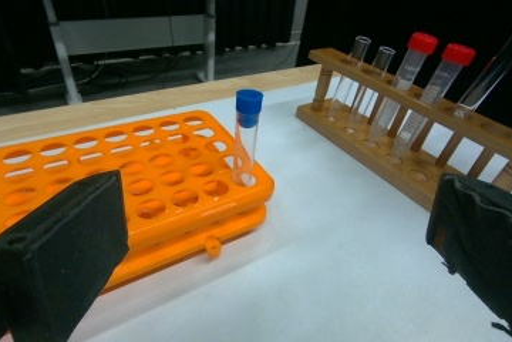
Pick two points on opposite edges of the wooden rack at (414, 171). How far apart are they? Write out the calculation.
Real size ≈ 8.4 cm
Edge pixels: (396, 187), (431, 107)
Size in the image = sqrt((431 - 396)^2 + (187 - 107)^2) = 87 px
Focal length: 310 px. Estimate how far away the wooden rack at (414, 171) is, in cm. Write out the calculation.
Distance from the camera = focal length * real size / size in the image = 310 * 8.4 / 87 = 29.9 cm
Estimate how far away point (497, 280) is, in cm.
6.5
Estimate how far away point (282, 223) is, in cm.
25.8
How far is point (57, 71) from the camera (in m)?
1.841
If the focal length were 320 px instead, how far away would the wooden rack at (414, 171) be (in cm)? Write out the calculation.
Distance from the camera = focal length * real size / size in the image = 320 * 8.4 / 87 = 30.9 cm
